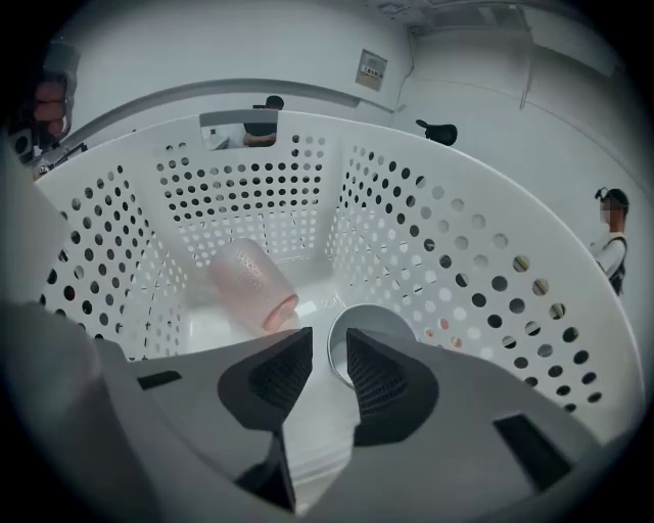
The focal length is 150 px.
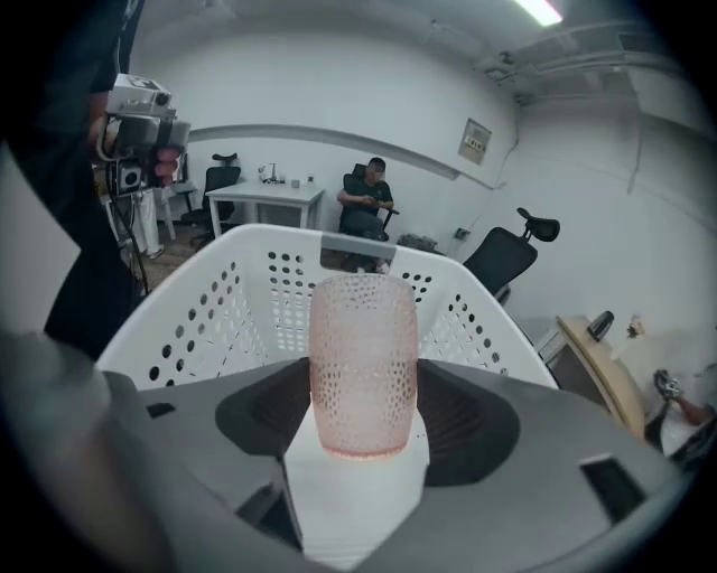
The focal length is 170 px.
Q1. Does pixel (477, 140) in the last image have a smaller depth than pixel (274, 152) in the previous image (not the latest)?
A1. no

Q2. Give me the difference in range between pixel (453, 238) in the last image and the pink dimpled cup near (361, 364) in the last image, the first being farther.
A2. around 257.7 cm

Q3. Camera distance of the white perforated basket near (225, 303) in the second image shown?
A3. around 13.1 cm

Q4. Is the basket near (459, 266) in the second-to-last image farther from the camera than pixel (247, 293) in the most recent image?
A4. no

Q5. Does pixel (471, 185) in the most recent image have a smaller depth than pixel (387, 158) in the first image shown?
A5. no

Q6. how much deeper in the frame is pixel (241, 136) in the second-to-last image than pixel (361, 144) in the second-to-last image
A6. around 141.3 cm

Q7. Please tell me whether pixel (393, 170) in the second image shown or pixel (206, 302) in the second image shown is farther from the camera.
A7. pixel (393, 170) in the second image shown

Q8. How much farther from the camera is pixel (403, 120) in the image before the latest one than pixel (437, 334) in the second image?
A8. 169.4 cm

